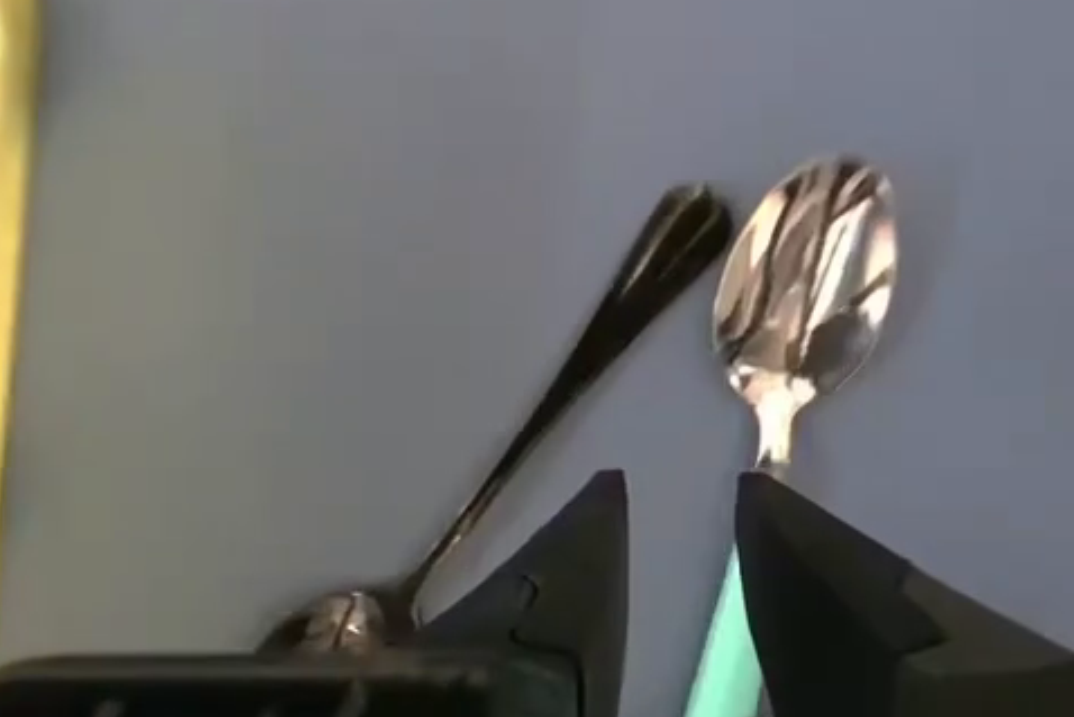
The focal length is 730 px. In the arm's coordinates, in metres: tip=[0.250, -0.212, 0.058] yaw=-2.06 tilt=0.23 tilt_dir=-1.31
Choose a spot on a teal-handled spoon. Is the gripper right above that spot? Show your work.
Teal-handled spoon: at (803, 302)
Spot straight below the gripper: (618, 408)
Offset right in the picture ≈ 0.042 m
Offset up in the picture ≈ 0.025 m
Picture right, in the arm's axes = (cos(yaw), sin(yaw)) = (cos(-2.06), sin(-2.06)) = (-0.470, -0.883)
Picture up, in the arm's axes = (-sin(yaw), cos(yaw)) = (0.883, -0.470)
Move = offset right × picture right + offset up × picture up = 0.042 × (-0.470, -0.883) + 0.025 × (0.883, -0.470) = (0.002, -0.049) m
Goal = tip + move = (0.250, -0.212) + (0.002, -0.049) = (0.252, -0.261) m
Length of the move = √(0.002² + (-0.049)²) = 0.049 m
Lined up (within 0.02 m)? 0.049 ≥ 0.02, so no
